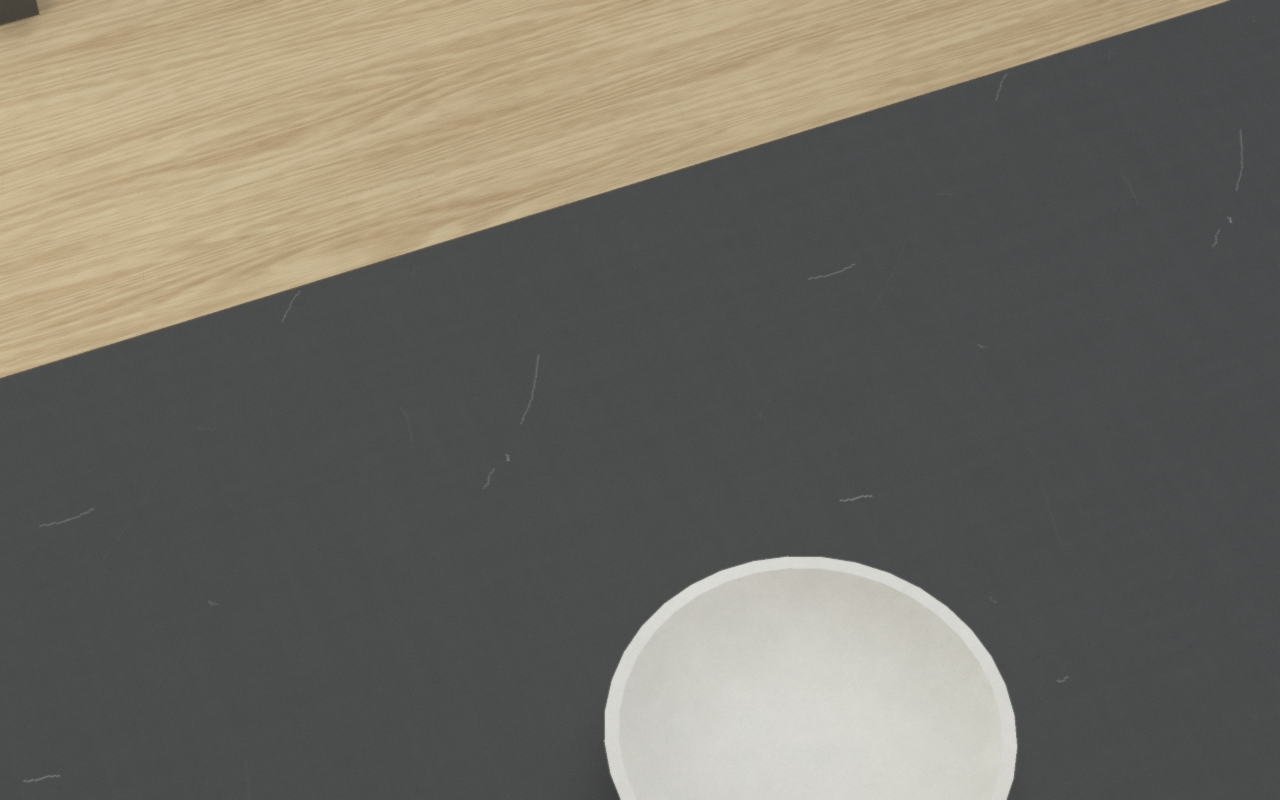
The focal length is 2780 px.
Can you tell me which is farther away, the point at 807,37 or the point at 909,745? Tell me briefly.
Looks like the point at 807,37.
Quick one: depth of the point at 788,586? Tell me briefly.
61.0 cm.
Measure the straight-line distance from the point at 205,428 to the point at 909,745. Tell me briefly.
approx 18.2 cm
